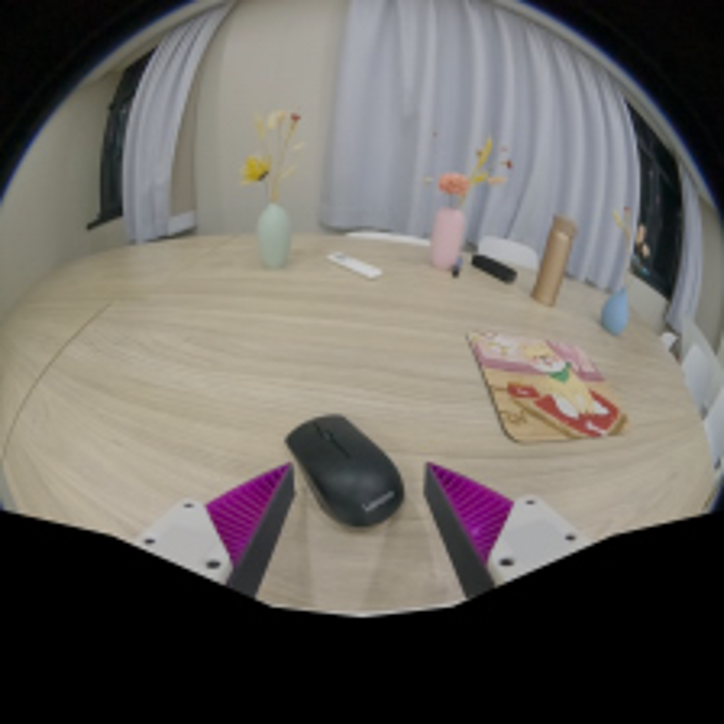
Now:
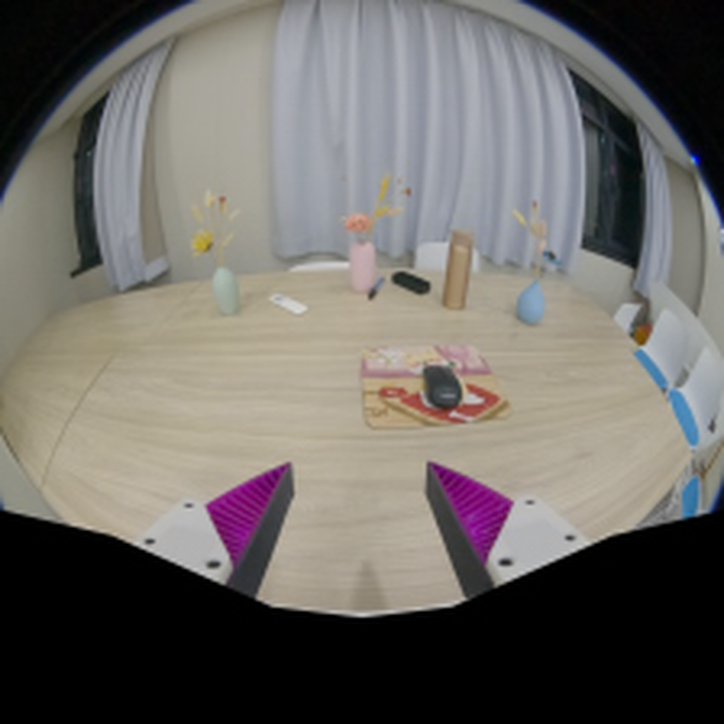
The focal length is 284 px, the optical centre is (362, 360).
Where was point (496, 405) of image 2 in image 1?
[618, 418]
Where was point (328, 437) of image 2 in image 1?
[455, 454]
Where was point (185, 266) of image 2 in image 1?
[215, 224]
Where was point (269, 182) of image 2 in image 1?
[326, 144]
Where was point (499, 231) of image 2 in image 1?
hidden
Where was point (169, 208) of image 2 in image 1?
[206, 160]
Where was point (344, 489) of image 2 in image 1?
hidden
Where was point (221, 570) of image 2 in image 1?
on the gripper
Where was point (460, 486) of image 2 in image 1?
on the gripper
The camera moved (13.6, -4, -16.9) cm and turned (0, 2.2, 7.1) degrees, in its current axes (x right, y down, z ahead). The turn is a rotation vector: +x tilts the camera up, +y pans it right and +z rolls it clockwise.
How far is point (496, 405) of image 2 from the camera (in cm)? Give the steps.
Same point in image 1: (618, 418)
Lens distortion: too large to triangulate
Depth by eye ≈ 45.5 cm
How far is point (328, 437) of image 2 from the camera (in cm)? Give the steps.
Same point in image 1: (455, 454)
Lens distortion: too large to triangulate
Depth by eye ≈ 40.9 cm
